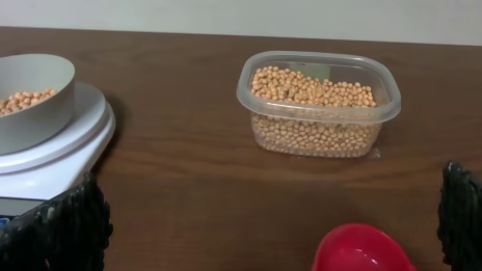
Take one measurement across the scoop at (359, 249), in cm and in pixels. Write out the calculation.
Real size ~ 5.6 cm
Opposite edges: (318, 249), (401, 249)
Size in the image = 401 - 318 = 83 px
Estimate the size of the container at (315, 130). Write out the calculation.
Real size ~ 15.0 cm
Opposite edges: (240, 101), (400, 108)
Size in the image = sqrt((400 - 240)**2 + (108 - 101)**2) = 160 px
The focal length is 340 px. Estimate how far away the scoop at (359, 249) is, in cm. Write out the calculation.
Distance = focal length * real size / size in the image = 340 * 5.6 / 83 = 22.9 cm
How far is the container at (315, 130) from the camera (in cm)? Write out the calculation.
Distance = focal length * real size / size in the image = 340 * 15.0 / 160 = 31.9 cm
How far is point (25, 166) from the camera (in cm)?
29.2
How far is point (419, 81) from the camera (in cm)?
49.8
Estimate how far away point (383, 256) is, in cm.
23.3
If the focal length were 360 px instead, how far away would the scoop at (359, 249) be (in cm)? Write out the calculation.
Distance = focal length * real size / size in the image = 360 * 5.6 / 83 = 24.3 cm
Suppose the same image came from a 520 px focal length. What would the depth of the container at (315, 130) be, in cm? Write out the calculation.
Distance = focal length * real size / size in the image = 520 * 15.0 / 160 = 48.8 cm
